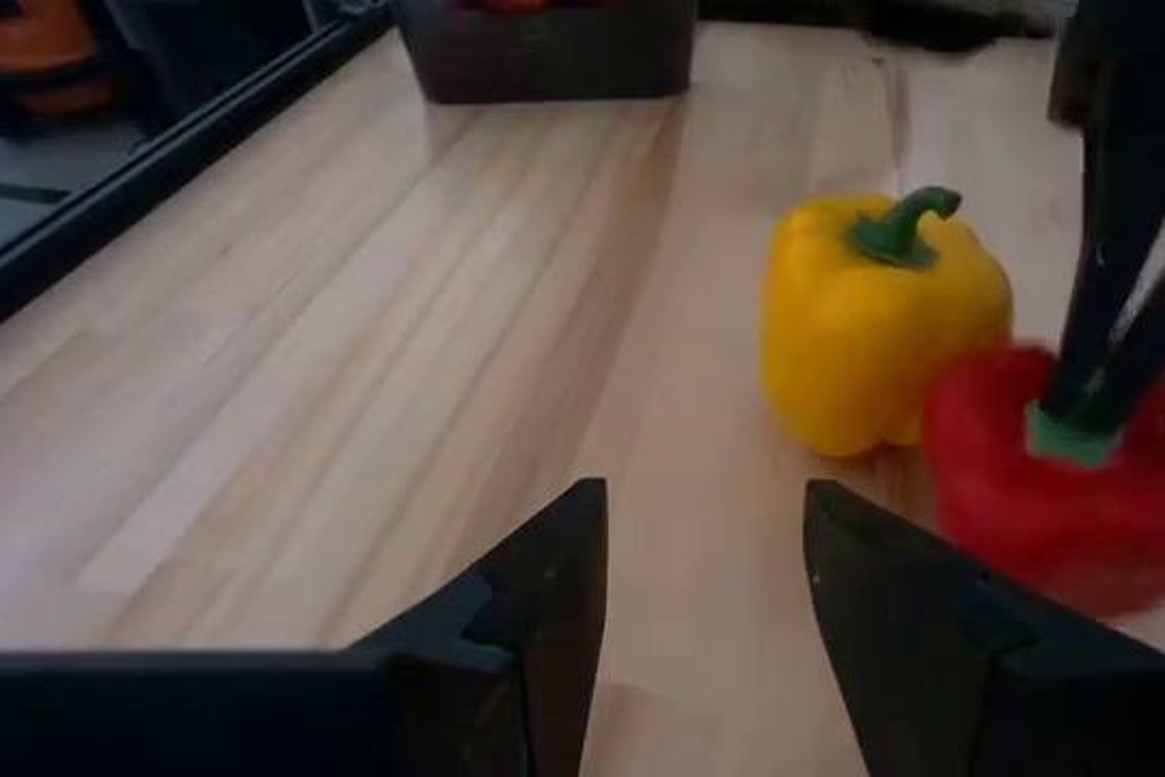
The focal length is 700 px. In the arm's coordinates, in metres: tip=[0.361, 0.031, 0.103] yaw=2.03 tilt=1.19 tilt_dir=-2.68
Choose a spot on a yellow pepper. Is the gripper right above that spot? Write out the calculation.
Yellow pepper: pixel (874, 324)
Going straight down, the gripper lands at: (696, 765)
Error right in the picture: about 0.049 m
Error up in the picture: about 0.086 m
Picture right, in the arm's axes = (cos(yaw), sin(yaw)) = (cos(2.03), sin(2.03)) = (-0.443, 0.896)
Picture up, in the arm's axes = (-sin(yaw), cos(yaw)) = (-0.896, -0.443)
Move = error right * picture right + error up * picture up = 0.049 * (-0.443, 0.896) + 0.086 * (-0.896, -0.443) = (-0.099, 0.006) m
New position = tip + move = (0.361, 0.031) + (-0.099, 0.006) = (0.262, 0.037) m
Distance to move = sqrt((-0.099)^2 + 0.006^2) = 0.099 m
Lined up (within 0.02 m)? 0.099 >= 0.02, so no
